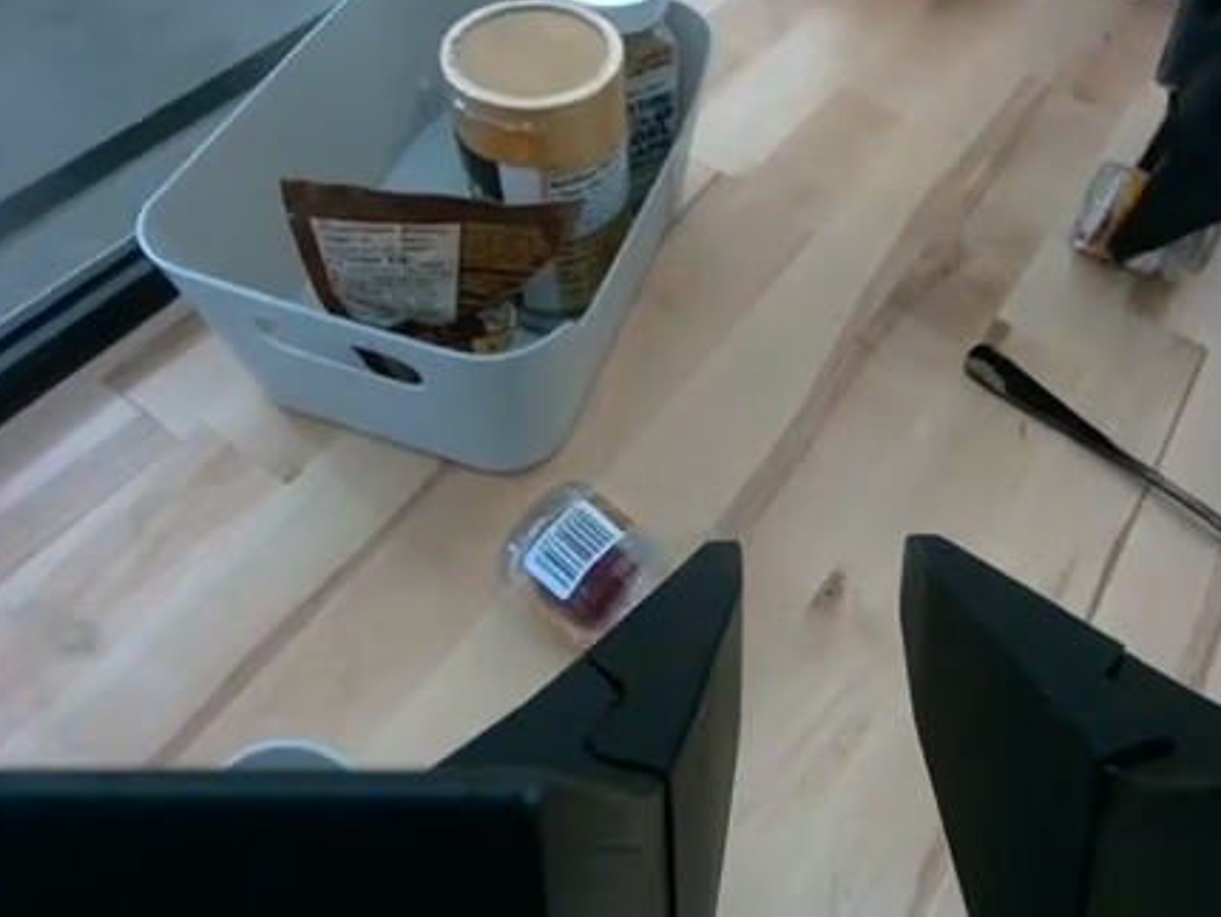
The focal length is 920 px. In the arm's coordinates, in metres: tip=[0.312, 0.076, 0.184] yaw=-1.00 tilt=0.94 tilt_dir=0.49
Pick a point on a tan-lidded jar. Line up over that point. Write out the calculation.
Tan-lidded jar: at (535, 52)
Spot straight below the gripper: (705, 846)
Error right in the image ≈ -0.067 m
Error up in the image ≈ 0.213 m
Image right, in the arm's axes = (cos(yaw), sin(yaw)) = (cos(-1.00), sin(-1.00)) = (0.540, -0.841)
Image up, in the arm's axes = (-sin(yaw), cos(yaw)) = (0.841, 0.540)
Move = error right × image right + error up × image up = -0.067 × (0.540, -0.841) + 0.213 × (0.841, 0.540) = (0.143, 0.171) m
New position = tip + move = (0.312, 0.076) + (0.143, 0.171) = (0.455, 0.247) m
Distance to move = √(0.143² + 0.171²) = 0.223 m
Already lined up (within 0.02 m)? 0.223 ≥ 0.02, so no
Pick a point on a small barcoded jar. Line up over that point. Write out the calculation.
Small barcoded jar: at (577, 549)
Spot straight below the gripper: (705, 846)
Error right in the image ≈ -0.043 m
Error up in the image ≈ 0.077 m
Image right, in the arm's axes = (cos(yaw), sin(yaw)) = (cos(-1.00), sin(-1.00)) = (0.540, -0.841)
Image up, in the arm's axes = (-sin(yaw), cos(yaw)) = (0.841, 0.540)
Move = error right × image right + error up × image up = -0.043 × (0.540, -0.841) + 0.077 × (0.841, 0.540) = (0.042, 0.078) m
New position = tip + move = (0.312, 0.076) + (0.042, 0.078) = (0.354, 0.154) m
Distance to move = √(0.042² + 0.078²) = 0.089 m
Already lined up (within 0.02 m)? 0.089 ≥ 0.02, so no
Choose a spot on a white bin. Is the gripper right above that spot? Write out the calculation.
White bin: at (345, 120)
Spot straight below the gripper: (705, 846)
Error right in the image ≈ -0.153 m
Error up in the image ≈ 0.255 m
Image right, in the arm's axes = (cos(yaw), sin(yaw)) = (cos(-1.00), sin(-1.00)) = (0.540, -0.841)
Image up, in the arm's axes = (-sin(yaw), cos(yaw)) = (0.841, 0.540)
Move = error right × image right + error up × image up = -0.153 × (0.540, -0.841) + 0.255 × (0.841, 0.540) = (0.132, 0.266) m
New position = tip + move = (0.312, 0.076) + (0.132, 0.266) = (0.444, 0.342) m
Distance to move = √(0.132² + 0.266²) = 0.297 m
Lined up (within 0.02 m)? 0.297 ≥ 0.02, so no
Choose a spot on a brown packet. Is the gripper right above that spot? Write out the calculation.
Brown packet: at (421, 259)
Spot straight below the gripper: (705, 846)
Error right in the image ≈ -0.095 m
Error up in the image ≈ 0.146 m
Image right, in the arm's axes = (cos(yaw), sin(yaw)) = (cos(-1.00), sin(-1.00)) = (0.540, -0.841)
Image up, in the arm's axes = (-sin(yaw), cos(yaw)) = (0.841, 0.540)
Move = error right × image right + error up × image up = -0.095 × (0.540, -0.841) + 0.146 × (0.841, 0.540) = (0.071, 0.159) m
New position = tip + move = (0.312, 0.076) + (0.071, 0.159) = (0.383, 0.235) m
Distance to move = √(0.071² + 0.159²) = 0.174 m
Lined up (within 0.02 m)? 0.174 ≥ 0.02, so no
